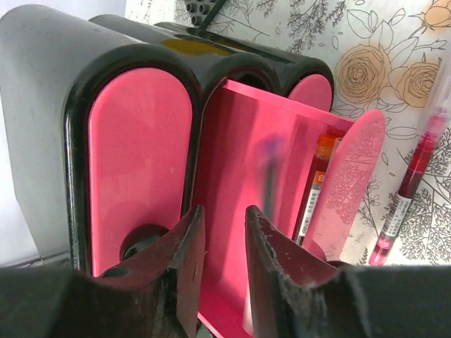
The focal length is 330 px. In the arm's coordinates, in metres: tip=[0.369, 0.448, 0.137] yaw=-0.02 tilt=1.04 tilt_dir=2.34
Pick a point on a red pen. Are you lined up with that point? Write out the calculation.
Red pen: at (446, 87)
Going straight down, the gripper lands at: (297, 191)
Error right in the image: about 0.046 m
Error up in the image: about 0.056 m
Image right, in the arm's axes = (cos(yaw), sin(yaw)) = (cos(-0.02), sin(-0.02)) = (1.000, -0.020)
Image up, in the arm's axes = (-sin(yaw), cos(yaw)) = (0.020, 1.000)
Move = error right * image right + error up * image up = 0.046 * (1.000, -0.020) + 0.056 * (0.020, 1.000) = (0.047, 0.055) m
Target = tip + move = (0.369, 0.448) + (0.047, 0.055) = (0.416, 0.503) m
Distance to move = sqrt(0.047^2 + 0.055^2) = 0.072 m
Lined up (within 0.02 m)? 0.072 >= 0.02, so no
